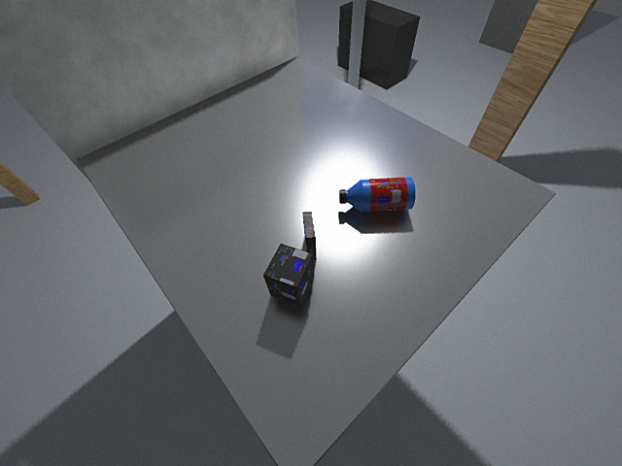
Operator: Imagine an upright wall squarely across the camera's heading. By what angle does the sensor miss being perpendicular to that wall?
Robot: Around 35°
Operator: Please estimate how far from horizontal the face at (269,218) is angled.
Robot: Around 0°
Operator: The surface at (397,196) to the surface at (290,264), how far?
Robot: Around 10 in
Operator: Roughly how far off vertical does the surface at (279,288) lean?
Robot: Around 0°
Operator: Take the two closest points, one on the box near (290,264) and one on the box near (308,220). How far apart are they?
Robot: Around 1 in
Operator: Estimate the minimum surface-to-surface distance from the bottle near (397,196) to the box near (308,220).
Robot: Around 3 in
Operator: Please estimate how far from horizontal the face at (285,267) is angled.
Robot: Around 0°
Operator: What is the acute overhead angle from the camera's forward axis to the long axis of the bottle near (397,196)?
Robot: Around 89°
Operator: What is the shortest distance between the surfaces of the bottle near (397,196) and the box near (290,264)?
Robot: Around 6 in
